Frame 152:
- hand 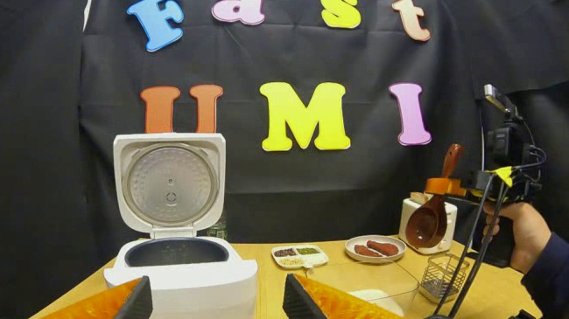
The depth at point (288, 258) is 0.731 metres.
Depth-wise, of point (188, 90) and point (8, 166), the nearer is point (8, 166).
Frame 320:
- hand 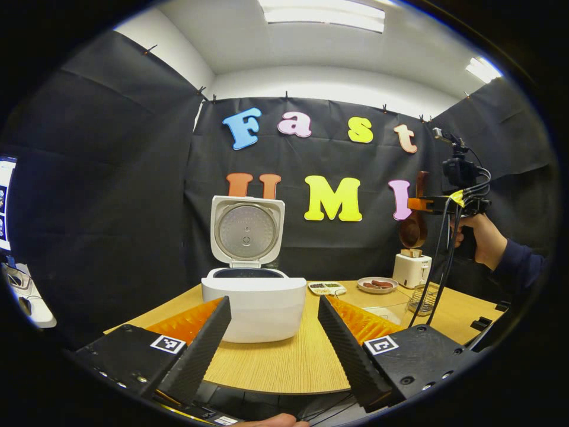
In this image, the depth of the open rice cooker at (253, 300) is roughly 0.292 metres.
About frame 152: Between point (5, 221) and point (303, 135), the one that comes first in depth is point (5, 221).
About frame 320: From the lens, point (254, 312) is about 0.292 metres away.
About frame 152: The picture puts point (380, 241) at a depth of 0.839 metres.
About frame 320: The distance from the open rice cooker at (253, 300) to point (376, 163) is 1.075 metres.
